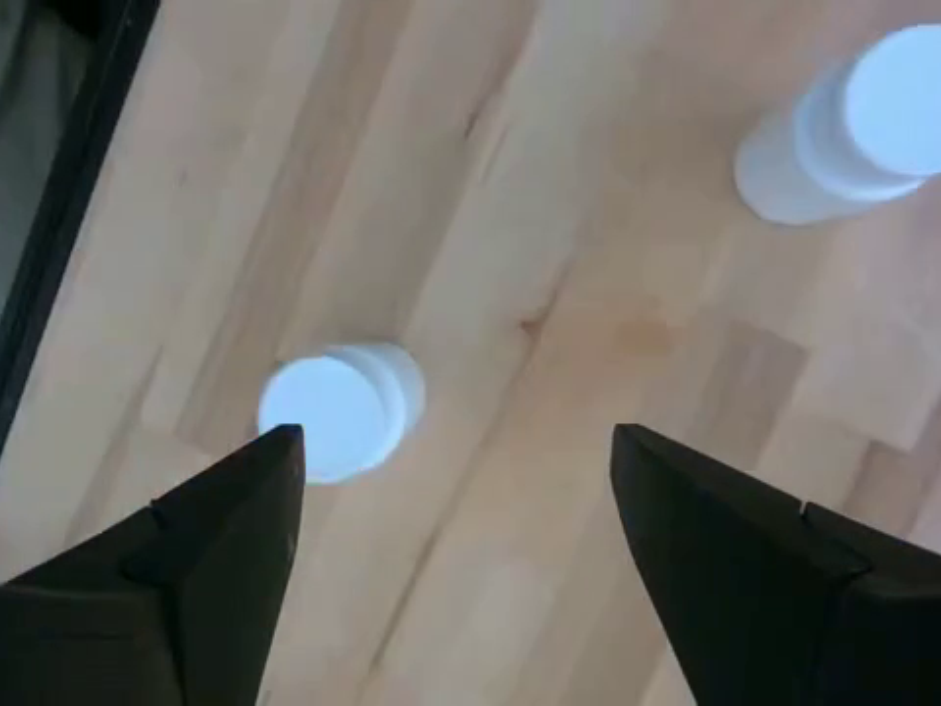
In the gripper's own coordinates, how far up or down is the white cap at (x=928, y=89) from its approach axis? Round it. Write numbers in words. Six centimetres up
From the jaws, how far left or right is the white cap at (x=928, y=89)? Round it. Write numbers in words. Eleven centimetres right
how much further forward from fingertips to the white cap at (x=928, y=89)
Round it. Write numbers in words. Seven centimetres
